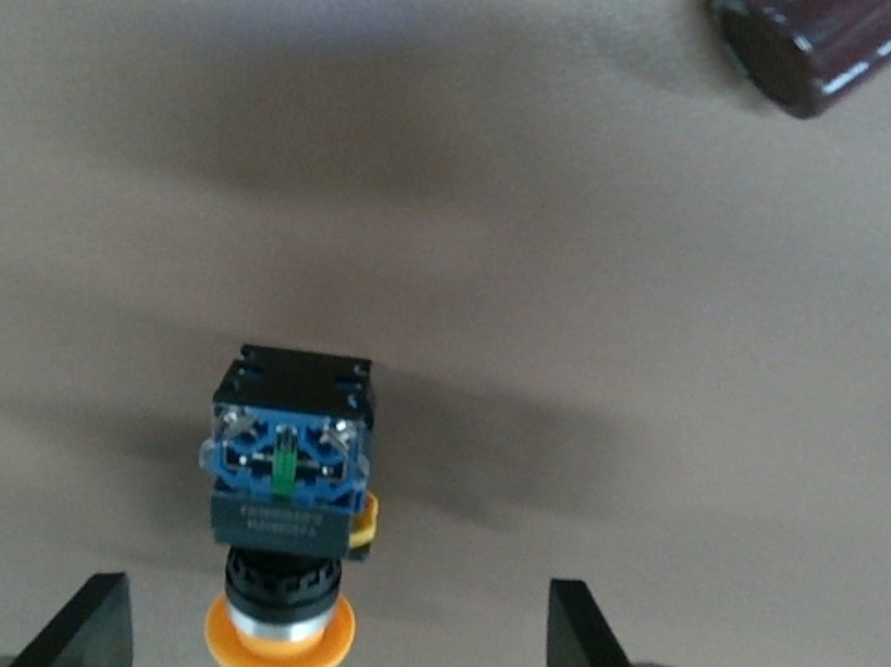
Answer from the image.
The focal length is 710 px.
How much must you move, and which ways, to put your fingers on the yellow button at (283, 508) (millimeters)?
Left 14 mm, up 21 mm, back 2 mm

